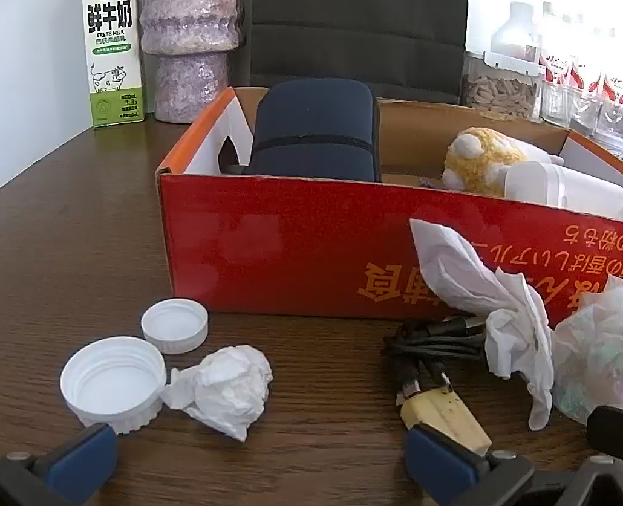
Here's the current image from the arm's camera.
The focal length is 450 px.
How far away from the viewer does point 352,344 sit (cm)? 20.2 cm
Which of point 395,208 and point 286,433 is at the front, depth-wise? Point 286,433
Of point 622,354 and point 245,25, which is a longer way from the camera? Point 245,25
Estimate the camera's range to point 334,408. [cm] 16.9 cm
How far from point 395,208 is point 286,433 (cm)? 9.8 cm
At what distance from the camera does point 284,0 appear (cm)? 48.2 cm
